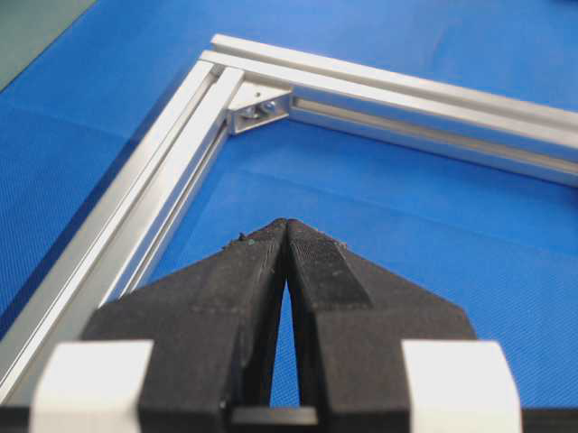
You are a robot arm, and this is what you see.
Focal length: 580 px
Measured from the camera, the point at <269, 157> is 12.5 inches away.
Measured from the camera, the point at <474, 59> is 15.5 inches away.
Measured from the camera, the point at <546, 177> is 12.7 inches away.
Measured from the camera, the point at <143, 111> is 13.2 inches away.
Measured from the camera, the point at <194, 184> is 11.3 inches away.
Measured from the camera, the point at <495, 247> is 11.4 inches away.
